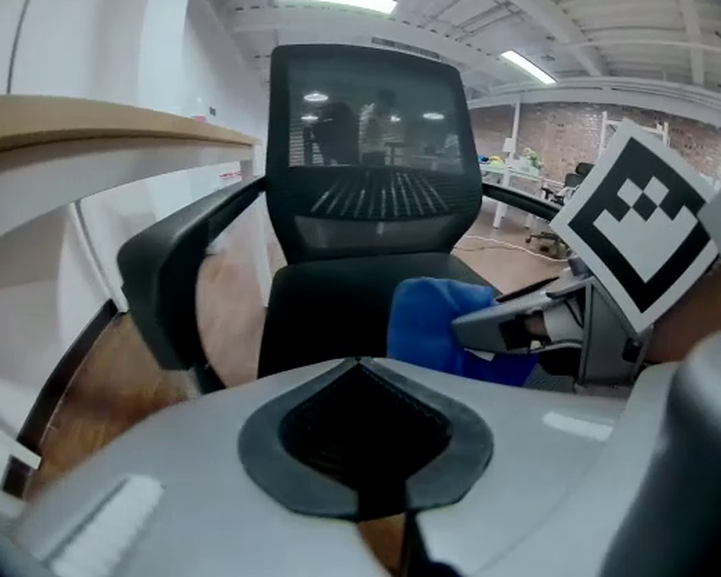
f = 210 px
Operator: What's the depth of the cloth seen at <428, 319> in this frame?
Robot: In this image, the depth of the cloth seen at <428, 319> is roughly 193 mm.
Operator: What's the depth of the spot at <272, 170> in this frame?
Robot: In this image, the depth of the spot at <272, 170> is roughly 328 mm.
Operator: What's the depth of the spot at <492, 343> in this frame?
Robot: In this image, the depth of the spot at <492, 343> is roughly 138 mm.
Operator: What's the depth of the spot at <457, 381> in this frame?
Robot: In this image, the depth of the spot at <457, 381> is roughly 83 mm.
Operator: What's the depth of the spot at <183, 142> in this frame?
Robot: In this image, the depth of the spot at <183, 142> is roughly 206 mm.
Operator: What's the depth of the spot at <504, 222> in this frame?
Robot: In this image, the depth of the spot at <504, 222> is roughly 2581 mm.
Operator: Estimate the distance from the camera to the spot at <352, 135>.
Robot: The spot at <352, 135> has a depth from the camera of 364 mm.
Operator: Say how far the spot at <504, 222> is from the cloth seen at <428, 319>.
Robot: The actual distance between the spot at <504, 222> and the cloth seen at <428, 319> is close to 3268 mm.
